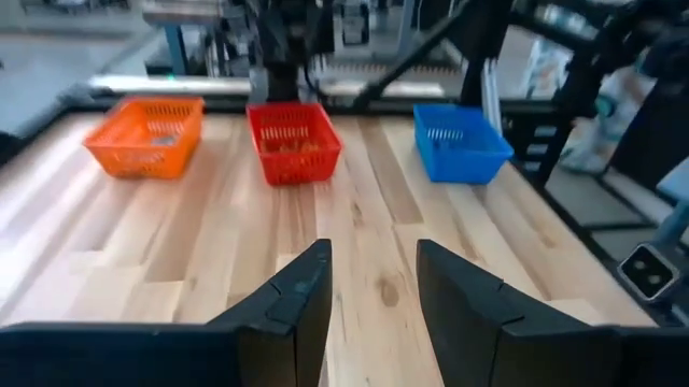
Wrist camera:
How much lateral travel brings the tool tip in line with the orange basket at <125, 149> (mm)? Leave out the unit. Positive means right.

-284

Along the gripper's axis, how far is the orange basket at <125, 149> ahead of the jaws (mm)? Leave out the unit.

322

